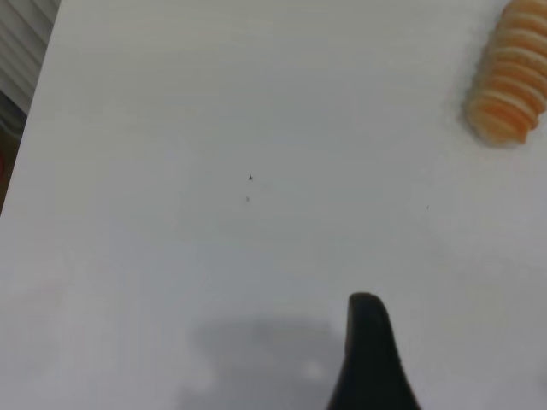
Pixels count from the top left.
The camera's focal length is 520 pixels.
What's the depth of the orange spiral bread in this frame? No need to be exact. About 427 millimetres.
